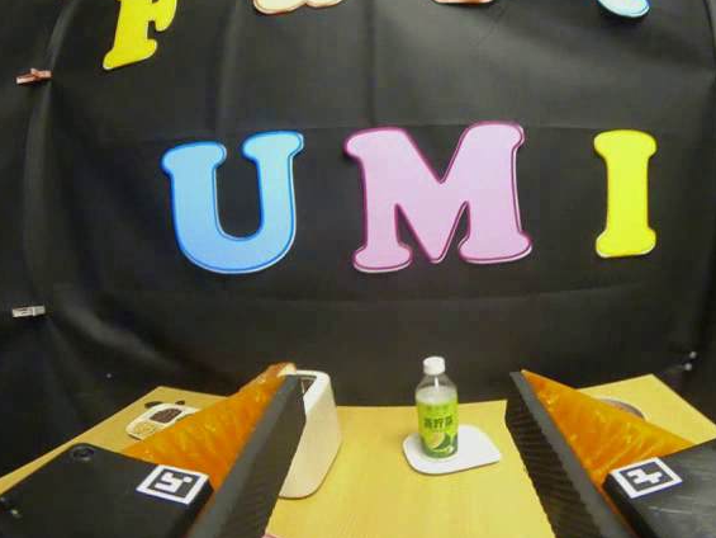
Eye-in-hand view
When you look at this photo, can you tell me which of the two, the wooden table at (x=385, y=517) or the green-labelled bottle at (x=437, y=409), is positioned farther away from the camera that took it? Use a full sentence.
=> As for the wooden table at (x=385, y=517) and the green-labelled bottle at (x=437, y=409), the farther away is the green-labelled bottle.
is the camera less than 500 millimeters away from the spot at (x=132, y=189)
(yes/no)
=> No.
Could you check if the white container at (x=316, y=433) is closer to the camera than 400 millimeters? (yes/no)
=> No.
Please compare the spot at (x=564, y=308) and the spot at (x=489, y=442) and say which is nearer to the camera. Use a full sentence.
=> In the comparison between the spot at (x=564, y=308) and the spot at (x=489, y=442), the closer to the camera is the spot at (x=489, y=442).
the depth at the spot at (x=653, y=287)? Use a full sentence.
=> The spot at (x=653, y=287) lies at roughly 762 millimeters from the camera.
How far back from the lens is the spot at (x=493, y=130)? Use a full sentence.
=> Looking through the camera, the spot at (x=493, y=130) is about 737 millimeters away.
